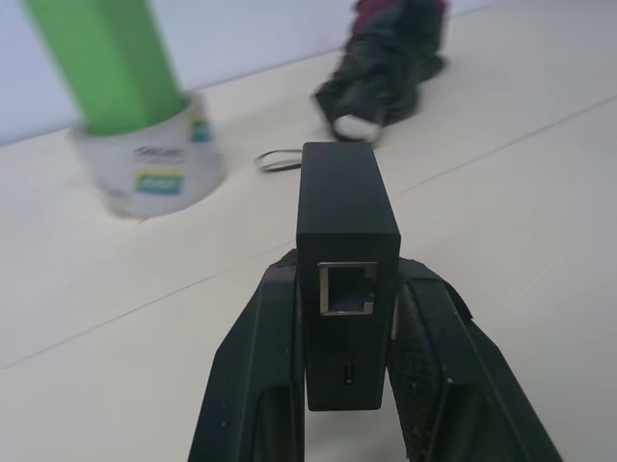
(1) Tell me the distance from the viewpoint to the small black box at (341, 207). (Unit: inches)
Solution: 3.1
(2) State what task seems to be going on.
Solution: Picking up or holding a black block
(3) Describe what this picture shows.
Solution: A dark gripper holds a black rectangular block with a square hole over a white table, with a green object in a white round holder and a dark folded umbrella-like item blurred in the background.
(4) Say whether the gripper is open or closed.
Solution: The gripper is closed around an object.
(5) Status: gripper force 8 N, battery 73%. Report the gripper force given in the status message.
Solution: 8 N
